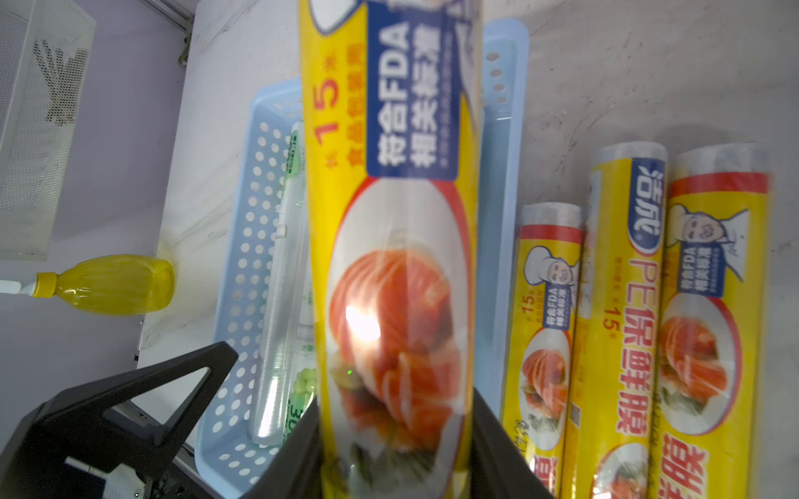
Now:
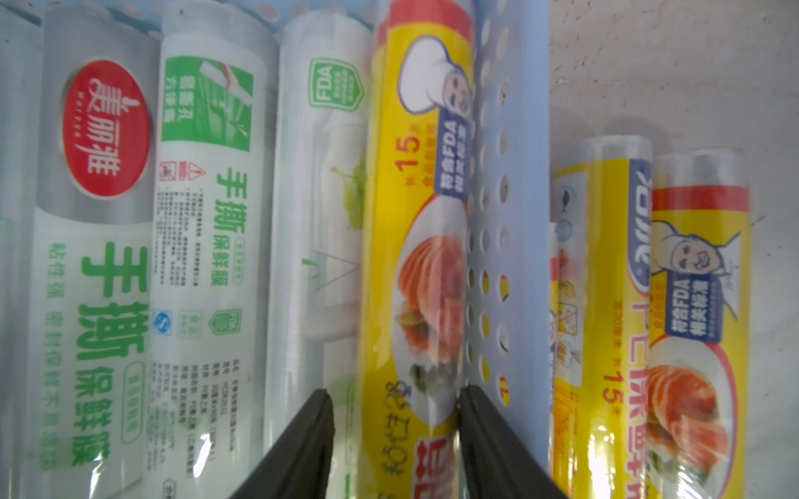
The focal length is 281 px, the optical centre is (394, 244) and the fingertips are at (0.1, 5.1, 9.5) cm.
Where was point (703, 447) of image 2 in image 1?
[702, 382]
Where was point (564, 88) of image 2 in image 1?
[615, 111]
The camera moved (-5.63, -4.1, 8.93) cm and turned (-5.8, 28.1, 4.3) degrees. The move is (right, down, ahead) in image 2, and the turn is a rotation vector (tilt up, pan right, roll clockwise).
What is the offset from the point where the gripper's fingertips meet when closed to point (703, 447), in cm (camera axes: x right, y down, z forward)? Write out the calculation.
In image 1: (702, 382)
Lens distortion: small
With the camera's turn undone = (702, 382) rotated by (5.8, -28.1, -4.3) degrees = (494, 303)
Disparity in x = 494 - 703 = -209 px
Pixels from centre = 494 - 394 = 100 px
Depth = (focal length * move right - pixels from centre * move ahead) / disparity = (281 * (-5.63) - 100 * 8.93) / (-209) = (-1582.03 - 893) / (-209) = -2475.03 / (-209) = 11.8 cm
Right of the camera ≈ 13.0 cm
Down from the camera ≈ 8.0 cm
Offset = (right, down, depth) - fingertips = (13.0, 8.0, 11.8) - (0.1, 5.1, 9.5) = (12.9, 2.9, 2.3) cm
Between the fingers? no
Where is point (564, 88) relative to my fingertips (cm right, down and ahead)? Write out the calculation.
In image 1: (615, 111)
Lens distortion: small
With the camera's turn undone = (615, 111) rotated by (5.8, -28.1, -4.3) degrees = (440, 97)
Disparity in x = 440 - 564 = -124 px
Pixels from centre = 440 - 394 = 46 px
Depth = (focal length * move right - pixels from centre * move ahead) / disparity = (281 * (-5.63) - 46 * 8.93) / (-124) = (-1582.03 - 410.78) / (-124) = -1992.81 / (-124) = 16.1 cm
Right of the camera ≈ 9.8 cm
Down from the camera ≈ -8.4 cm
Offset = (right, down, depth) - fingertips = (9.8, -8.4, 16.1) - (0.1, 5.1, 9.5) = (9.7, -13.5, 6.6) cm
Between the fingers? no
